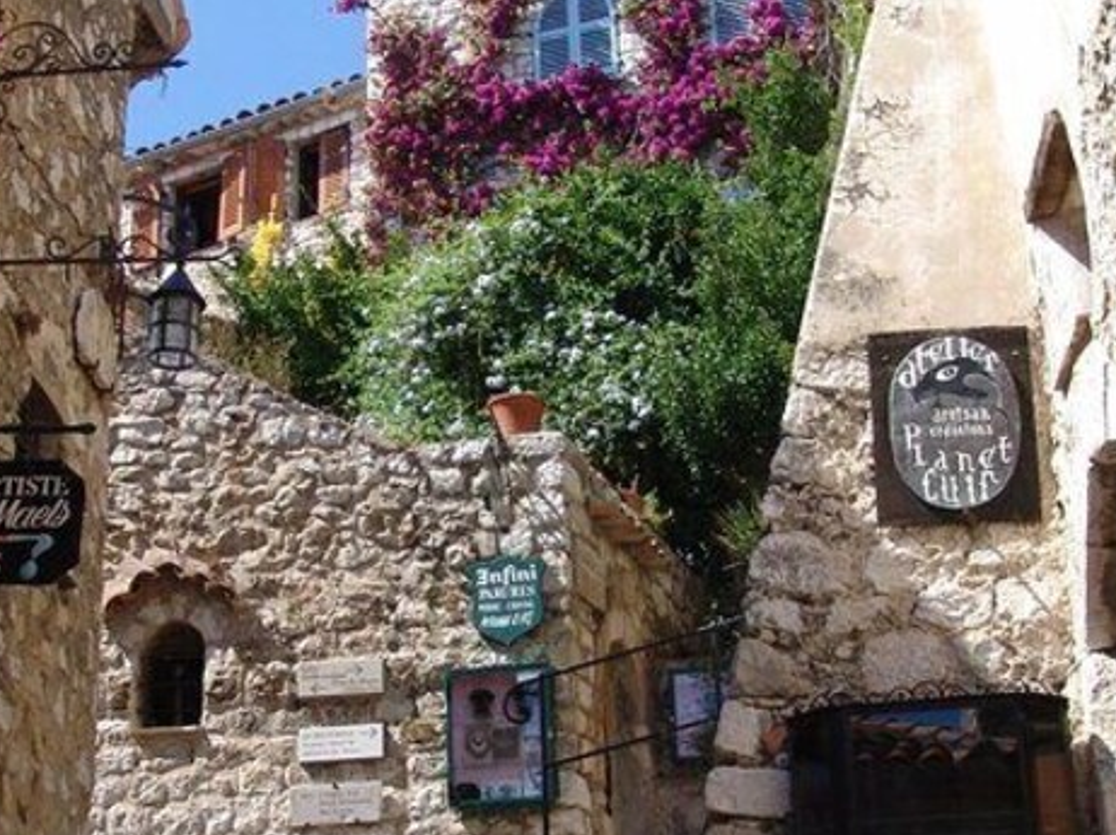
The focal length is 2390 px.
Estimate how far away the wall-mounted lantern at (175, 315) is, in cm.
845.3
